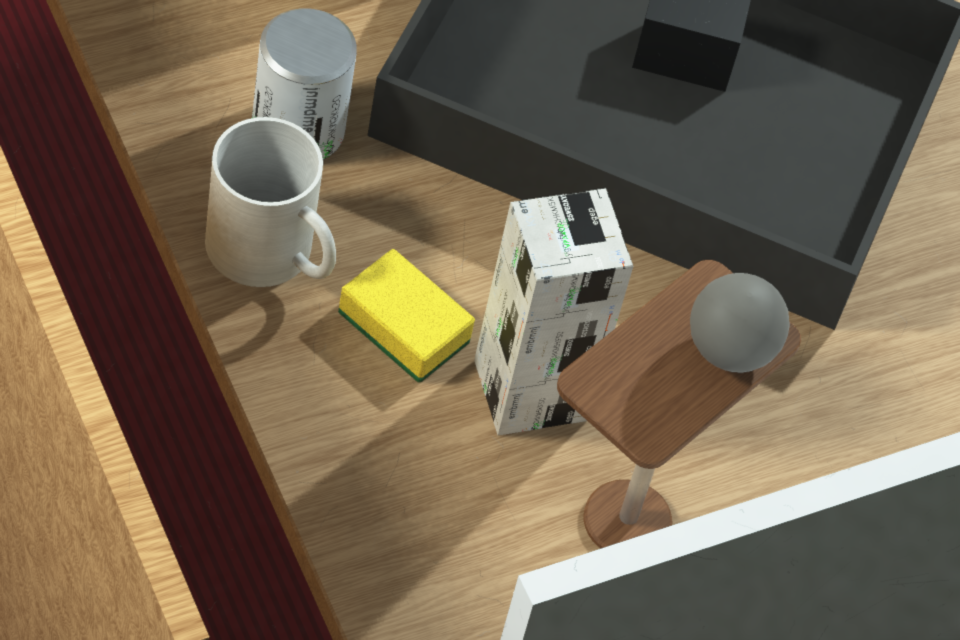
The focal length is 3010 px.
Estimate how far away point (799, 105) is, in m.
2.466
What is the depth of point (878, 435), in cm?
229.7
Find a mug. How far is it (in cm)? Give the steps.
Position in the image: (266, 228)
Edges: (251, 119), (276, 284)
Size in the image = √((276 - 251)² + (284 - 119)²) = 167 px
Actual size ≈ 13.0 cm
Depth = focal length × actual size / size in the image = 3010 × 13.0 / 167 = 234.3 cm
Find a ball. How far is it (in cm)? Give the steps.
Position in the image: (739, 322)
Edges: (690, 322), (788, 322)
Size in the image = 788 - 690 = 98 px
Actual size ≈ 6.5 cm
Depth = focal length × actual size / size in the image = 3010 × 6.5 / 98 = 199.6 cm
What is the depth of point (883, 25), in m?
2.500
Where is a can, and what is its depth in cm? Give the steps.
Position in the image: (307, 74)
Edges: (256, 75), (350, 89)
Size in the image = √((350 - 256)² + (89 - 75)²) = 95 px
Actual size ≈ 7.3 cm
Depth = focal length × actual size / size in the image = 3010 × 7.3 / 95 = 231.3 cm
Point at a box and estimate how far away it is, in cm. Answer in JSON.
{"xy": [549, 304], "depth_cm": 211.6}
